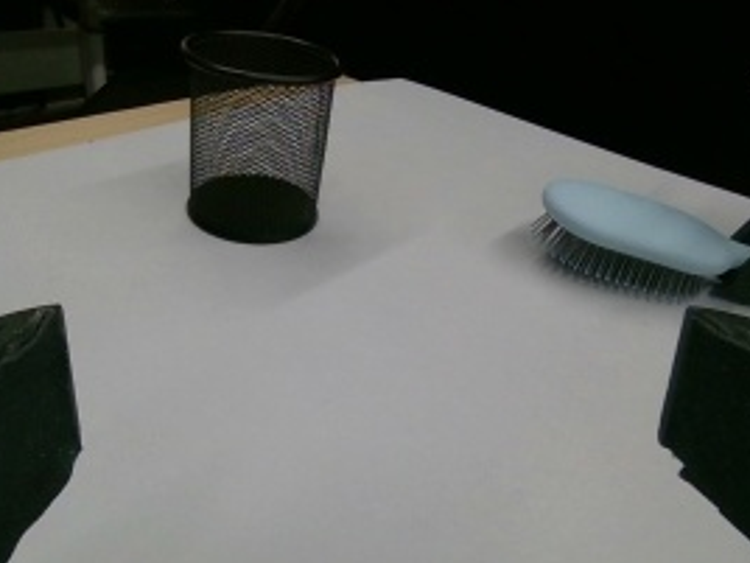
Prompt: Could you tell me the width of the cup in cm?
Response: Approximately 7.5 cm.

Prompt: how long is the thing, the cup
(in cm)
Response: That's around 12.8 cm.

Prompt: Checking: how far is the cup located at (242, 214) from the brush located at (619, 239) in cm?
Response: The distance is about 22.6 cm.

